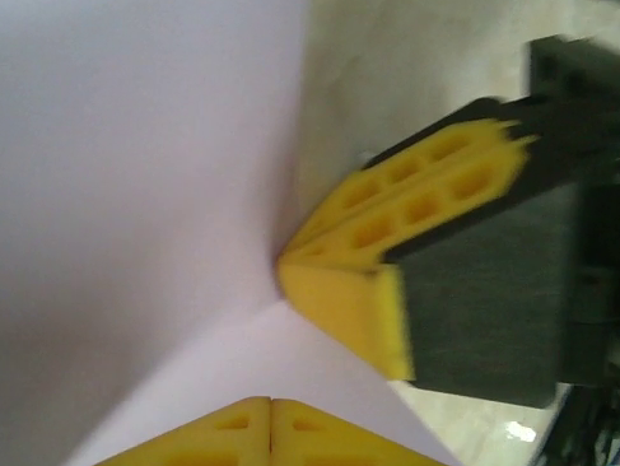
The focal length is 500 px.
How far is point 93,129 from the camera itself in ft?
0.307

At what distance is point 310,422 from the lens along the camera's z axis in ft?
0.267

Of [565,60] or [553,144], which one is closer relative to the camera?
[553,144]

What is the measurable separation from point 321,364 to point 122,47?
101 mm

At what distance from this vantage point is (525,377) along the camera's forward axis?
114mm

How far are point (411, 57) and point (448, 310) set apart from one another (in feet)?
0.327

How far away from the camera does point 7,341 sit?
0.085m

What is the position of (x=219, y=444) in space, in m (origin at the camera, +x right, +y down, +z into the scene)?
(-0.013, 0.031, 0.072)

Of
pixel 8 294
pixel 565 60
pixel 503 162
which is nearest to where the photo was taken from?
pixel 8 294

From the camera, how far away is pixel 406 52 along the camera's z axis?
0.554ft

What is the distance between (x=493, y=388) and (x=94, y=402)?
0.087m

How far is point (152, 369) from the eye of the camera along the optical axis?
107mm

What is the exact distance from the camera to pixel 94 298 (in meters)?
0.096

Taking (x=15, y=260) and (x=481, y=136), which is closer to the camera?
(x=15, y=260)

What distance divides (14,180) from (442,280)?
0.082m

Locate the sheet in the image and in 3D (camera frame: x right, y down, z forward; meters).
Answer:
(97,162), at (-0.041, -0.014, 0.095)

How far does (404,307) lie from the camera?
0.346 feet

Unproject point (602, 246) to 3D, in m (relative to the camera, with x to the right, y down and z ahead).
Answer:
(0.060, 0.003, 0.107)
